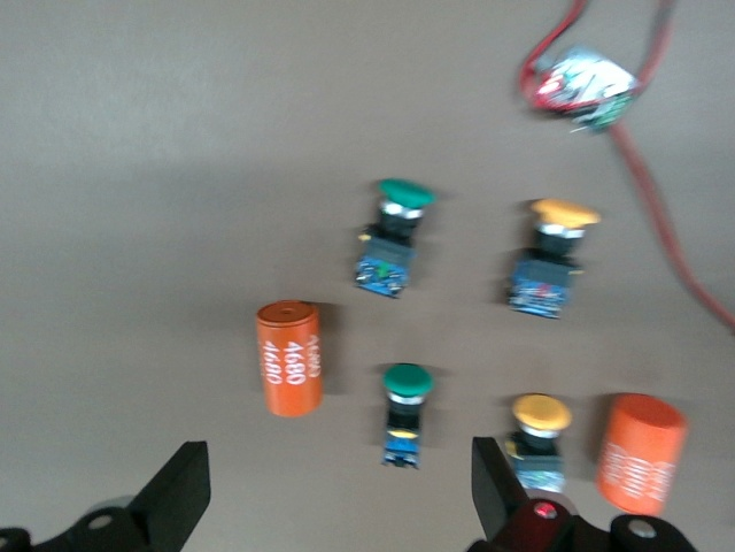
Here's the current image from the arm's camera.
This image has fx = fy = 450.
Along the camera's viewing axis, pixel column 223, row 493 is 42.7 cm out.
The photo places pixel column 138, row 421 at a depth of 40.8 cm.
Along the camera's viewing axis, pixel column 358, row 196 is 32.7 cm out.
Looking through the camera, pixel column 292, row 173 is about 32.5 cm away.
